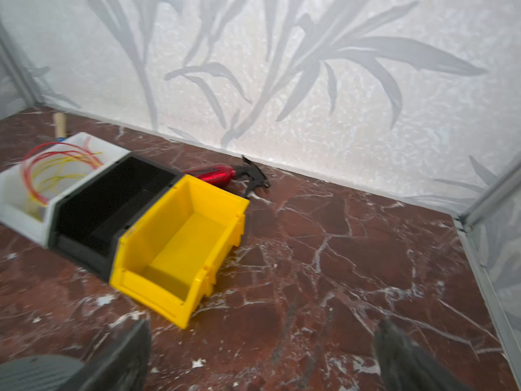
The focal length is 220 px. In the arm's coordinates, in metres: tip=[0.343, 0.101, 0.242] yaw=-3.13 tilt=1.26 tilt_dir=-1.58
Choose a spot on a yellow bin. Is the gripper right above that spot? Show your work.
Yellow bin: pixel (172, 251)
Where the gripper would land: below the image
Gap right in the image ≈ -0.126 m
Gap up in the image ≈ 0.177 m
Image right, in the arm's axes = (cos(yaw), sin(yaw)) = (cos(-3.13), sin(-3.13)) = (-1.000, -0.012)
Image up, in the arm's axes = (-sin(yaw), cos(yaw)) = (0.012, -1.000)
Move = gap right × image right + gap up × image up = -0.126 × (-1.000, -0.012) + 0.177 × (0.012, -1.000) = (0.128, -0.175) m
Goal = tip + move = (0.343, 0.101) + (0.128, -0.175) = (0.471, -0.074) m
Distance to move = √(0.128² + (-0.175)²) = 0.217 m
Lined up (within 0.02 m)? 0.217 ≥ 0.02, so no
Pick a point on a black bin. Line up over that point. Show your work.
Black bin: pixel (94, 215)
Where the gripper would land: below the image
Gap right in the image ≈ -0.257 m
Gap up in the image ≈ 0.220 m
Image right, in the arm's axes = (cos(yaw), sin(yaw)) = (cos(-3.13), sin(-3.13)) = (-1.000, -0.012)
Image up, in the arm's axes = (-sin(yaw), cos(yaw)) = (0.012, -1.000)
Move = gap right × image right + gap up × image up = -0.257 × (-1.000, -0.012) + 0.220 × (0.012, -1.000) = (0.260, -0.217) m
Goal = tip + move = (0.343, 0.101) + (0.260, -0.217) = (0.603, -0.116) m
Distance to move = √(0.260² + (-0.217)²) = 0.339 m
Already lined up (within 0.02 m)? 0.339 ≥ 0.02, so no
